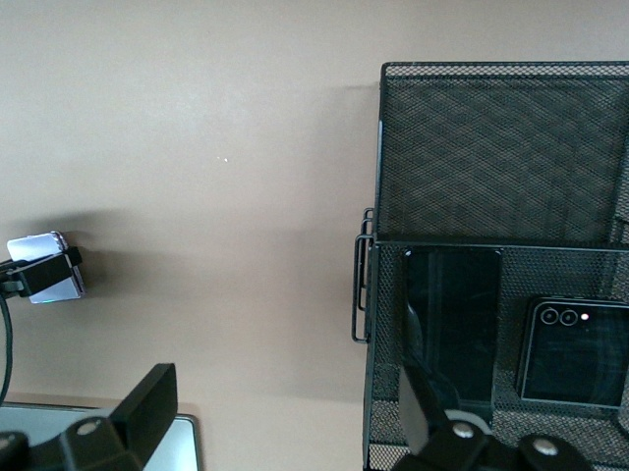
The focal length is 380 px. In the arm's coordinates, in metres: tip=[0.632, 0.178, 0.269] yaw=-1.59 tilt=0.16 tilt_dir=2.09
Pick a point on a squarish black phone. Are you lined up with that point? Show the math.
Squarish black phone: at (575, 353)
Going straight down, the gripper lands at: (336, 243)
Offset right in the picture ≈ 0.189 m
Offset up in the picture ≈ -0.053 m
Picture right, in the arm's axes = (cos(yaw), sin(yaw)) = (cos(-1.59), sin(-1.59)) = (-0.019, -1.000)
Picture up, in the arm's axes = (-sin(yaw), cos(yaw)) = (1.000, -0.019)
Move = offset right × picture right + offset up × picture up = 0.189 × (-0.019, -1.000) + (-0.053) × (1.000, -0.019) = (-0.057, -0.188) m
Goal = tip + move = (0.632, 0.178) + (-0.057, -0.188) = (0.575, -0.010) m
Length of the move = √((-0.057)² + (-0.188)²) = 0.196 m
Lined up (within 0.02 m)? 0.196 ≥ 0.02, so no
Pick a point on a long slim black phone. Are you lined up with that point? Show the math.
Long slim black phone: at (452, 323)
Going straight down, the gripper lands at: (336, 243)
Offset right in the picture ≈ 0.099 m
Offset up in the picture ≈ -0.033 m
Picture right, in the arm's axes = (cos(yaw), sin(yaw)) = (cos(-1.59), sin(-1.59)) = (-0.019, -1.000)
Picture up, in the arm's axes = (-sin(yaw), cos(yaw)) = (1.000, -0.019)
Move = offset right × picture right + offset up × picture up = 0.099 × (-0.019, -1.000) + (-0.033) × (1.000, -0.019) = (-0.035, -0.098) m
Goal = tip + move = (0.632, 0.178) + (-0.035, -0.098) = (0.597, 0.080) m
Length of the move = √((-0.035)² + (-0.098)²) = 0.104 m
Lined up (within 0.02 m)? 0.104 ≥ 0.02, so no
